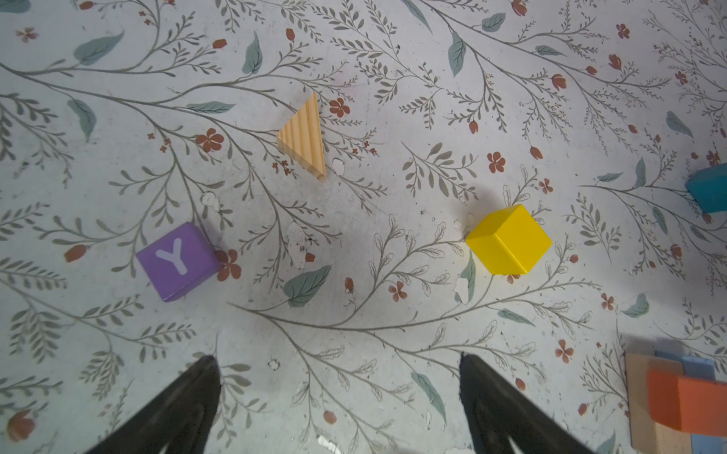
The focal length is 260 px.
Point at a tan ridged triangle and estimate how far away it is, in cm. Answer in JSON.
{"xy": [305, 137], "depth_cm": 16.2}
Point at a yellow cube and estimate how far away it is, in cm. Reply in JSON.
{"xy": [507, 239], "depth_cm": 15.6}
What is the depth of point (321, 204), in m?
0.171
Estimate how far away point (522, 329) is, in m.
0.179
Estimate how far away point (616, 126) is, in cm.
22.8
